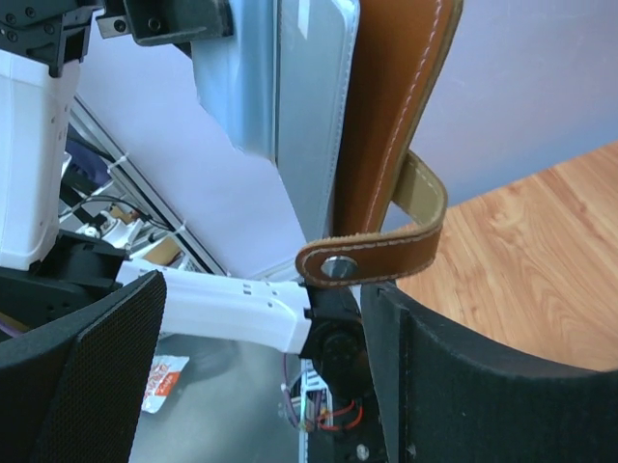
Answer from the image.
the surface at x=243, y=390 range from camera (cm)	61
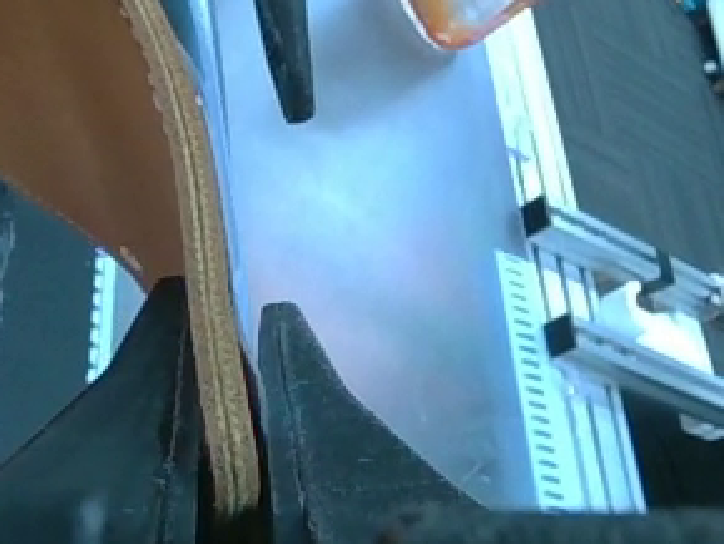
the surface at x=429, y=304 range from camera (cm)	77
